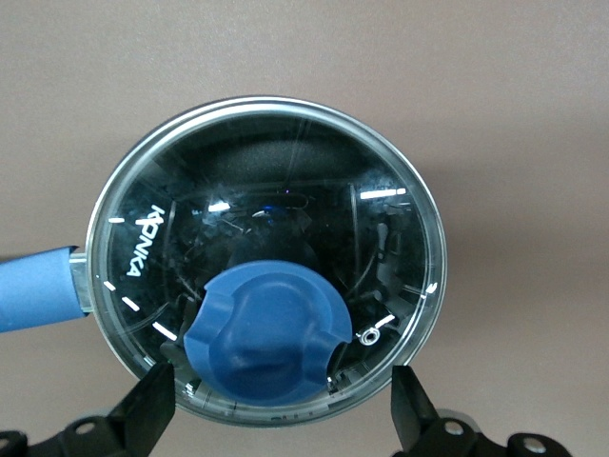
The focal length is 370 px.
**Question:** With the gripper opened to 11 cm, will the blue knob at (265,335) fit between the fingers? (Y/N)
**Answer:** Y

